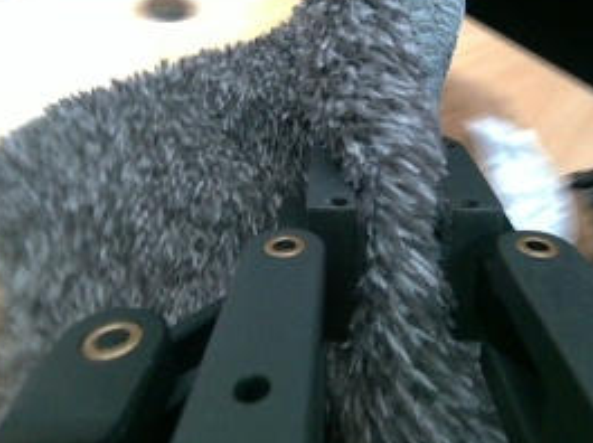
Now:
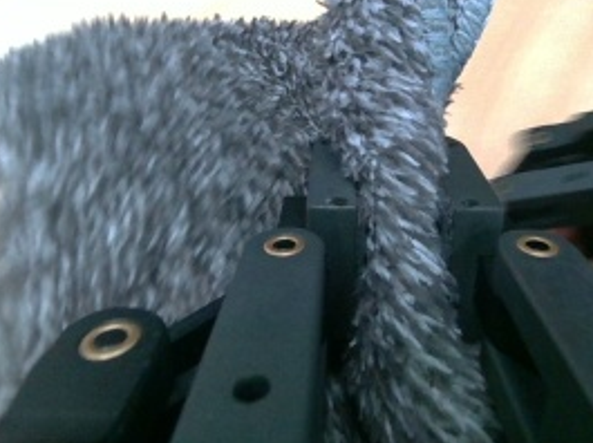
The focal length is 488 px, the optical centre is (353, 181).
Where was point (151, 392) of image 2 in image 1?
on the gripper
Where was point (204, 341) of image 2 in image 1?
on the gripper
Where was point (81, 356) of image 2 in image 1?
on the gripper
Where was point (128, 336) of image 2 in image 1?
on the gripper
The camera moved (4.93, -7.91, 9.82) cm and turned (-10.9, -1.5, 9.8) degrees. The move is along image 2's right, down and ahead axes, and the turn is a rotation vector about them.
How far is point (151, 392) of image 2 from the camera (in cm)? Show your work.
Same point in image 1: it moves with the camera, so can't triangulate
Depth ≈ 5.7 cm
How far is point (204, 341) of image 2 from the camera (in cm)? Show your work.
Same point in image 1: it moves with the camera, so can't triangulate
Depth ≈ 7.3 cm
